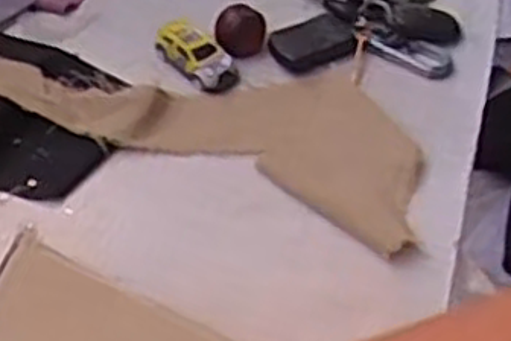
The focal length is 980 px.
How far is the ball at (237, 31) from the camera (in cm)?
67.5
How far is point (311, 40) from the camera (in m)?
0.666
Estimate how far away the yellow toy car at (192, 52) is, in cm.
66.1
